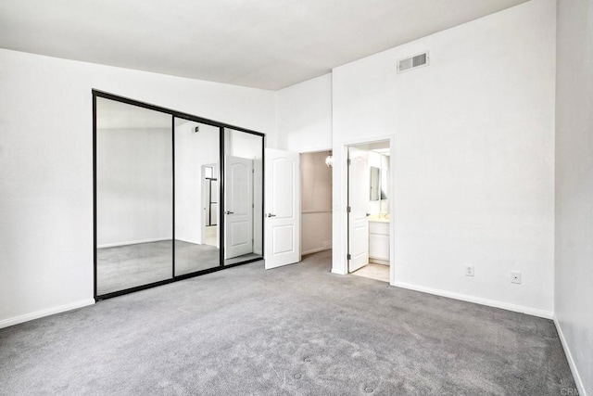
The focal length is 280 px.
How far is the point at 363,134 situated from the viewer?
4164 millimetres

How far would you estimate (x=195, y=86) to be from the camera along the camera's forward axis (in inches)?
170

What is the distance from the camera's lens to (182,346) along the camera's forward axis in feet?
7.63

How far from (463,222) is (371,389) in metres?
2.35

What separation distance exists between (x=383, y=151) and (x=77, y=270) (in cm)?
528

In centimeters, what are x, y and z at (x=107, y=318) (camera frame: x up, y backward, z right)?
(-125, -288, -197)

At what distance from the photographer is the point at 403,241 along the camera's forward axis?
12.4 feet

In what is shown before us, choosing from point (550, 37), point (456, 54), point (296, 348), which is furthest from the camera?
point (456, 54)

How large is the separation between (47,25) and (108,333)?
2.87 meters

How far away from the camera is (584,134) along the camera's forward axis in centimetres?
181

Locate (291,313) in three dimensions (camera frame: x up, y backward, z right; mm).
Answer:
(-1236, -2951, -54)

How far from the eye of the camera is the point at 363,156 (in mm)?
4832

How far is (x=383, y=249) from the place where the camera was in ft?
16.7

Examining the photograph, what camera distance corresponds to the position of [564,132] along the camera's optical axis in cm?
238

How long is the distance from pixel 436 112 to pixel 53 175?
4518mm

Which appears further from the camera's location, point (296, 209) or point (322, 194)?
point (322, 194)

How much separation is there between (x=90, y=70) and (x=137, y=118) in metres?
0.77

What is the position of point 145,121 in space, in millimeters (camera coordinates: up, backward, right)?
(1128, -4055, -2208)

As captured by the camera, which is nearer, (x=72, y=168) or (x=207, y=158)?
(x=72, y=168)

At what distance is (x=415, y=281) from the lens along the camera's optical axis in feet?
12.1

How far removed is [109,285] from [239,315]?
195 centimetres

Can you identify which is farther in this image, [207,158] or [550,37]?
[207,158]

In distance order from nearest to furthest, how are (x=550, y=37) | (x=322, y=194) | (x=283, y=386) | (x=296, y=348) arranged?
(x=283, y=386), (x=296, y=348), (x=550, y=37), (x=322, y=194)
